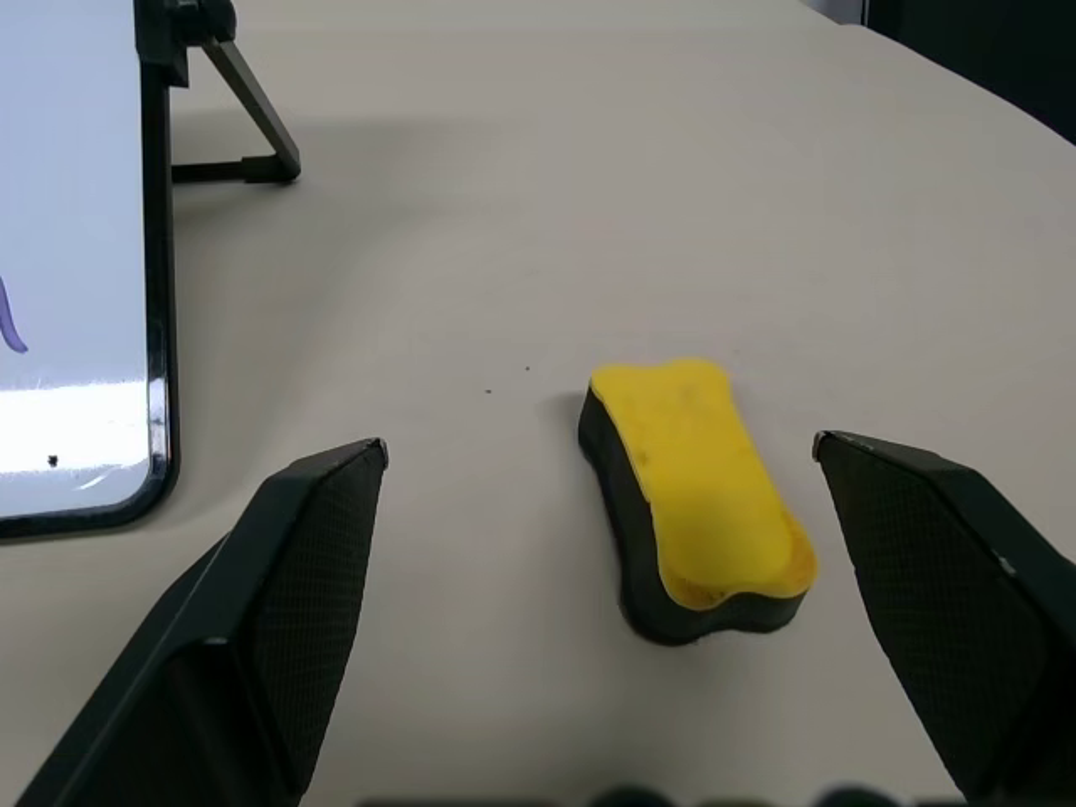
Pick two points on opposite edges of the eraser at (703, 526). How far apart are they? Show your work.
Physical size ~ 6.7 cm
Endpoints: (661, 364), (731, 629)
Size in pixels = sqrt((731 - 661)**2 + (629 - 364)**2) = 274 px
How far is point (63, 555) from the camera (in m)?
0.152
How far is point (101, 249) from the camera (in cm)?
15.8
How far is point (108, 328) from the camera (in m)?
0.156
